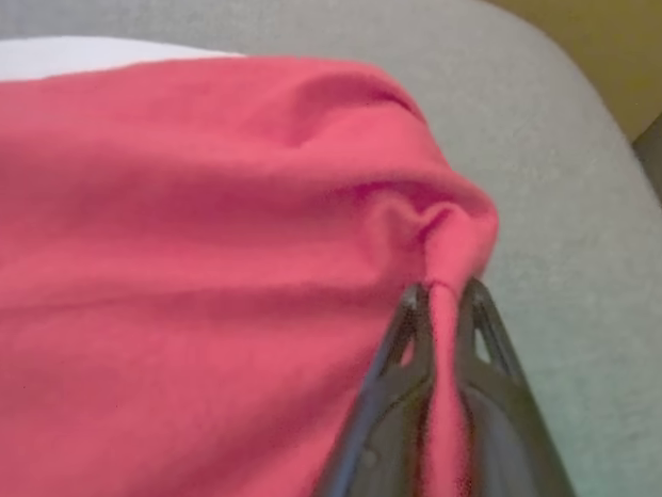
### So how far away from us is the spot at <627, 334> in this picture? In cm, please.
17.6

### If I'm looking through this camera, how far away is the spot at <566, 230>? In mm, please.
200

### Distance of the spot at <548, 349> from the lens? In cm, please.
16.4

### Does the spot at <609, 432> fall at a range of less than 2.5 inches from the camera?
No

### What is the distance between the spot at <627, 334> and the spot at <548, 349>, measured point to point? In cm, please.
3.8

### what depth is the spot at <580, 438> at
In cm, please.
14.8

